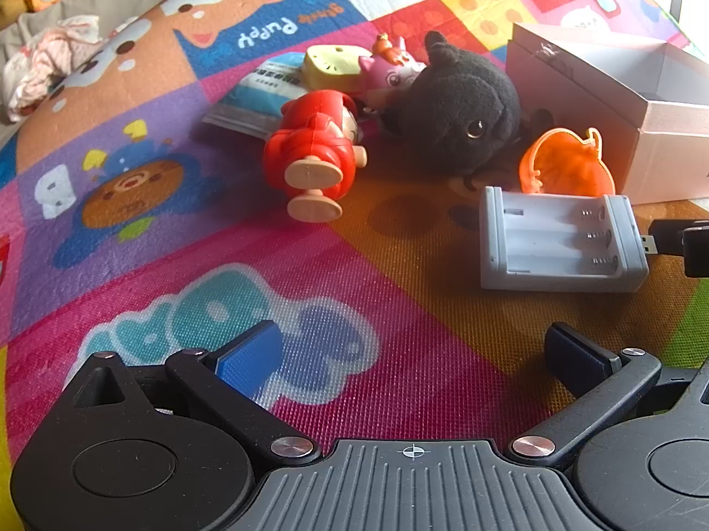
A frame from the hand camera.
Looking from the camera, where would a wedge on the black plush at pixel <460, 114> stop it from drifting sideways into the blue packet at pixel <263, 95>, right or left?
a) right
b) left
b
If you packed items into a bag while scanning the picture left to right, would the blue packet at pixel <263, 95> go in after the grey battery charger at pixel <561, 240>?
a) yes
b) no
b
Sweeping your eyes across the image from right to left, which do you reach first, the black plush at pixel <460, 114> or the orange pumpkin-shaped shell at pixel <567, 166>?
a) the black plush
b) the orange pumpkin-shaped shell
b
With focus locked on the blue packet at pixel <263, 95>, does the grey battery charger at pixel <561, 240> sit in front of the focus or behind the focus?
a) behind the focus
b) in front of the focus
b
